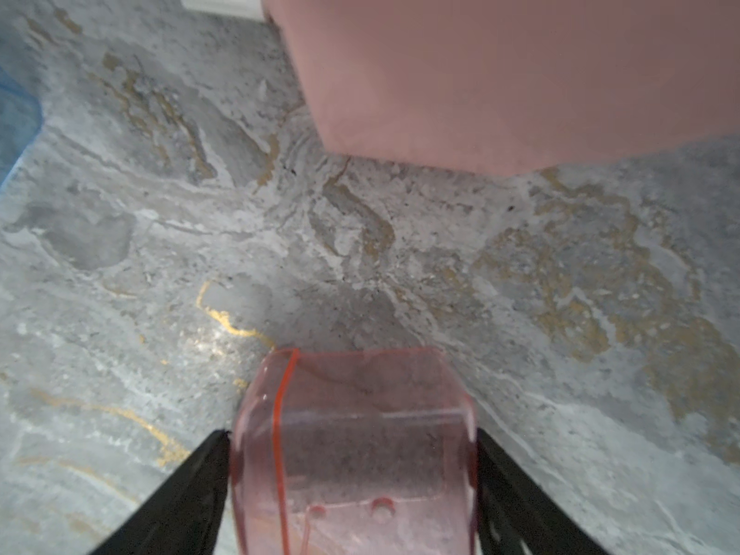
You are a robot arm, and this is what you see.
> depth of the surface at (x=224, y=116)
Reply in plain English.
The distance from the camera to the surface at (x=224, y=116) comes out to 0.086 m.
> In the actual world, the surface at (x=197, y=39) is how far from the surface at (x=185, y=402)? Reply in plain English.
The vector from the surface at (x=197, y=39) to the surface at (x=185, y=402) has a length of 0.100 m.
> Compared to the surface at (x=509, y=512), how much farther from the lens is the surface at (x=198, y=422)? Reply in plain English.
How much farther the surface at (x=198, y=422) is than the surface at (x=509, y=512) from the camera: 0.023 m.
